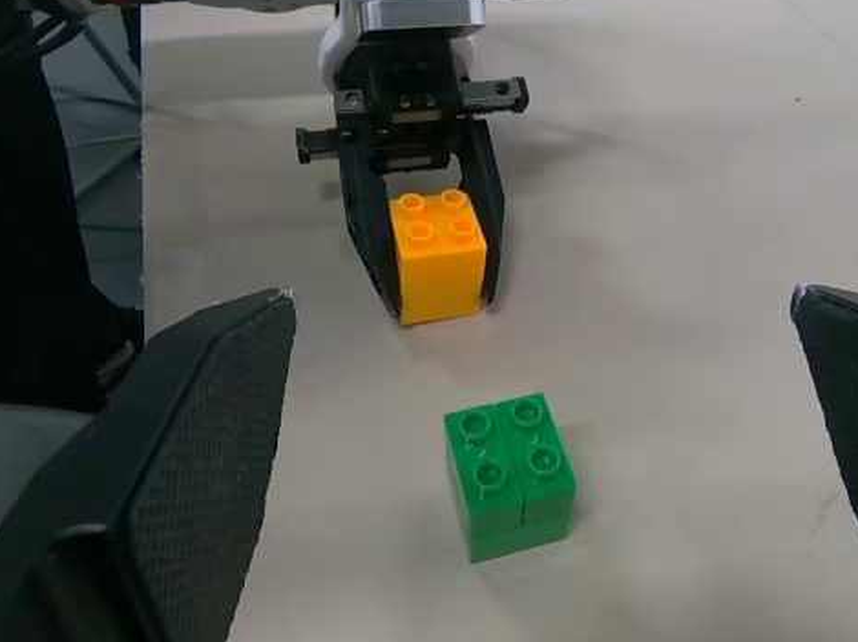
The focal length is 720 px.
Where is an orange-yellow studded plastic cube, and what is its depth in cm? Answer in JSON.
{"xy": [435, 227], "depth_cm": 25.6}
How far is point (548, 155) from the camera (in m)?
0.340
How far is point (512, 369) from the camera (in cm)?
25.7
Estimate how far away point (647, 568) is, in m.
0.209
